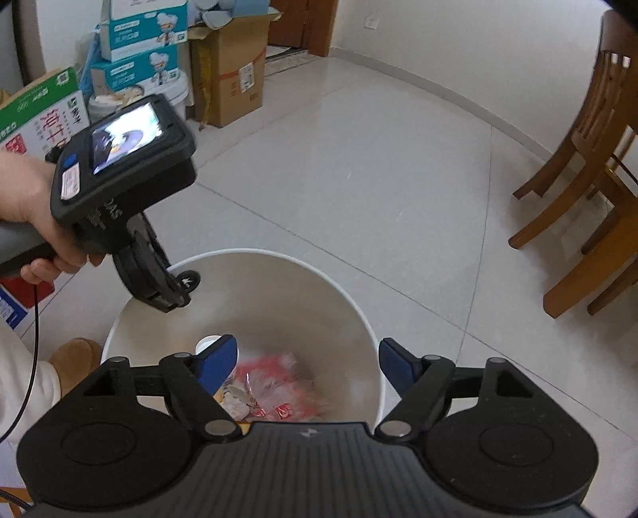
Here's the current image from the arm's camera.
Question: Estimate how far from the lens the packet near column 279, row 382 is.
Answer: 359 millimetres.

Question: Between the packet near column 279, row 382 and the brown slipper near column 75, row 354, how far is it?
Answer: 362 millimetres.

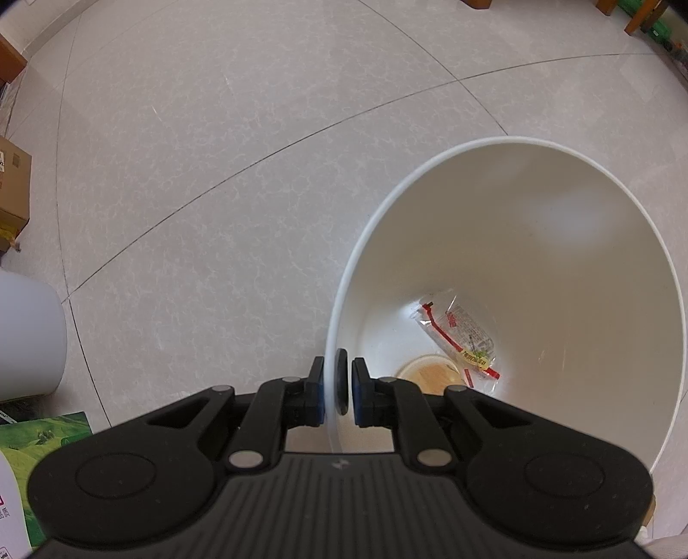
Question: Estimate how far from the lens the spot at pixel column 184, row 139 is.
Answer: 445 millimetres.

Question: Between the spot at pixel column 184, row 139 and the spot at pixel column 122, row 135, how far is it?
Answer: 166 millimetres.

